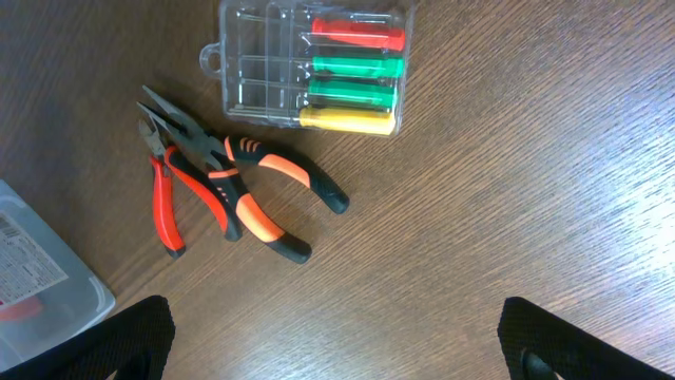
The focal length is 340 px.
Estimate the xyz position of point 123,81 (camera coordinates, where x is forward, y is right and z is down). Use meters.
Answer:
(0.253, -0.157, -0.080)

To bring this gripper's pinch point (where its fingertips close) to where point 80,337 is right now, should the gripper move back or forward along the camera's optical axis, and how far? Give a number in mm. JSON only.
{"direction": "back", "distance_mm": 26}

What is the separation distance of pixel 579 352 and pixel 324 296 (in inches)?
8.11

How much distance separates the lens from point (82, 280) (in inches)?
12.38

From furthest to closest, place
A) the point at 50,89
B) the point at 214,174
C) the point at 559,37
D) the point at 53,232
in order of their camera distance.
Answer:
the point at 53,232 > the point at 50,89 > the point at 214,174 > the point at 559,37

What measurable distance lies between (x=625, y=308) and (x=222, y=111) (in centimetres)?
28.3

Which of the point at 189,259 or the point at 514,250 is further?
the point at 189,259

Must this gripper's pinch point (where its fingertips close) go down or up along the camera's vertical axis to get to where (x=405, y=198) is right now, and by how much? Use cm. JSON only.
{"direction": "up", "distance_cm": 2.8}

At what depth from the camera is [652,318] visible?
199mm

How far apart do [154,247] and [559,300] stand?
12.02 inches

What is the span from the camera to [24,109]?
289mm

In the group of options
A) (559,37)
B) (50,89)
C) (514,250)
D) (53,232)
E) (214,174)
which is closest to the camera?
(559,37)

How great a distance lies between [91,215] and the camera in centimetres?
30.2

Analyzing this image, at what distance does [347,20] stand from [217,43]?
0.088 m

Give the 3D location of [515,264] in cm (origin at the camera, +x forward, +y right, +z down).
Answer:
(21.2, 11.3, 4.7)

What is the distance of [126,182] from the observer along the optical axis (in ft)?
0.918

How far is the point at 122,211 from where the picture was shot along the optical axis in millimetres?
290

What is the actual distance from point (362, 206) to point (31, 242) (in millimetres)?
303

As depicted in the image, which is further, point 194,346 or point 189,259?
point 194,346

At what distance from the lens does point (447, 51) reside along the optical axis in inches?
7.47

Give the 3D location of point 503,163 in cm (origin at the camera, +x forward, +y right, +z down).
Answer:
(19.8, 9.8, -1.5)

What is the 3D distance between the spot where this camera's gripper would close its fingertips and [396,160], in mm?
136

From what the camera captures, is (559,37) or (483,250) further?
(483,250)

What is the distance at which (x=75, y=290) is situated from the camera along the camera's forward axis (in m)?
0.306

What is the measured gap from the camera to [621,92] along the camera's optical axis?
0.173 metres

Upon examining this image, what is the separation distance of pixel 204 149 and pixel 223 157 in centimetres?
1.5

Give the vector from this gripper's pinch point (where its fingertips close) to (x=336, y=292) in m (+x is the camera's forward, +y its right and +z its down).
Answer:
(0.159, 0.002, 0.042)
